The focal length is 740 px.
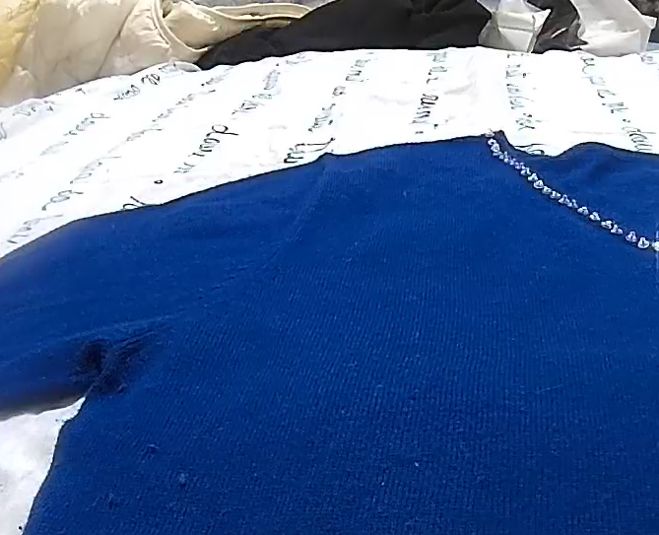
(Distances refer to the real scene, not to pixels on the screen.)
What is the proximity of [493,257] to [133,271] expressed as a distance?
14.4 cm

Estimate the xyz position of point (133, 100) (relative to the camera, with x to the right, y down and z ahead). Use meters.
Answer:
(-0.172, -0.150, 0.611)

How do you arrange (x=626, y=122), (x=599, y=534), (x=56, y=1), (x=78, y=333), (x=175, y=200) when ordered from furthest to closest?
(x=56, y=1)
(x=626, y=122)
(x=175, y=200)
(x=78, y=333)
(x=599, y=534)

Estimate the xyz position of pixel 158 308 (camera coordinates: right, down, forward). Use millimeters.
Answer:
(-63, 13, 262)

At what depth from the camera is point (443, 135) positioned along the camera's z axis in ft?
1.41

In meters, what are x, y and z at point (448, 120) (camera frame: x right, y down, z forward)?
(0.073, -0.095, 0.459)

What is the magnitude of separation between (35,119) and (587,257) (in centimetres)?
46.3

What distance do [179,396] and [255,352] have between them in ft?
0.10

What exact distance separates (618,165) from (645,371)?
19.9 centimetres

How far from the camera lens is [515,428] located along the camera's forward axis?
18.2 cm

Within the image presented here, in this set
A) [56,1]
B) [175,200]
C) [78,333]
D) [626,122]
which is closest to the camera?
[78,333]

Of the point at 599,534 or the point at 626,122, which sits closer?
the point at 599,534

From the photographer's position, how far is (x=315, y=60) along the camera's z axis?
660mm

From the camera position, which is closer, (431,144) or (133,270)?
(133,270)

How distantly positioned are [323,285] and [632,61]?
503mm

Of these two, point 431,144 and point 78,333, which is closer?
point 78,333

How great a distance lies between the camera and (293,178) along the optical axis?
36.9 cm

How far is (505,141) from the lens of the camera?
0.39m

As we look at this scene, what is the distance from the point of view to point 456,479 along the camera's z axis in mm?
168

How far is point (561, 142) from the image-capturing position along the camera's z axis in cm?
41.3

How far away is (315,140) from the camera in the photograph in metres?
0.44

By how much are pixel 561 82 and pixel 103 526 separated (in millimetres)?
496

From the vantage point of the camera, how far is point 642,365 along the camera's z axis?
7.87 inches
